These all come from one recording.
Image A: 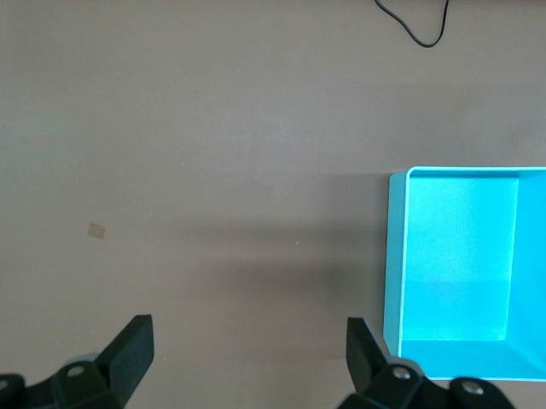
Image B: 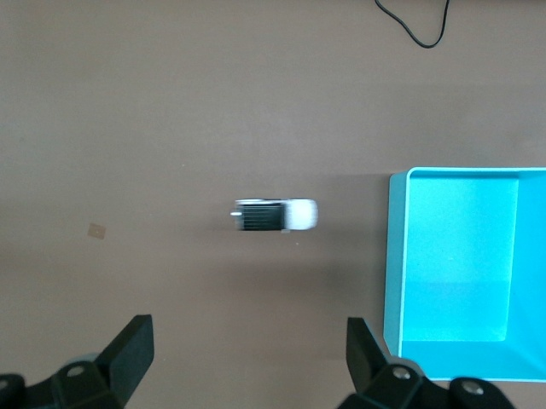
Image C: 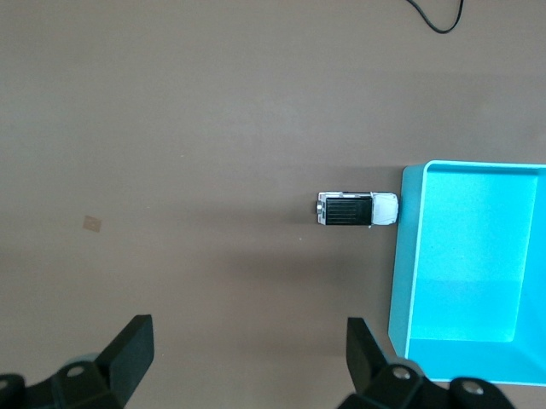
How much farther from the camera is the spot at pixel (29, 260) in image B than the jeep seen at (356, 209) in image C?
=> 86 mm
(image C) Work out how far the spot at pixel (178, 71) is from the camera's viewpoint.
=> 521 mm
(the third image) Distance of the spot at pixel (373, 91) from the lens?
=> 521 mm
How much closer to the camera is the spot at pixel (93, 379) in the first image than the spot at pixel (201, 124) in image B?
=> 456 mm
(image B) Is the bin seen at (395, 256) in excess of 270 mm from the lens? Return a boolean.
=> true
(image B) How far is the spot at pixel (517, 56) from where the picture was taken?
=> 543 mm
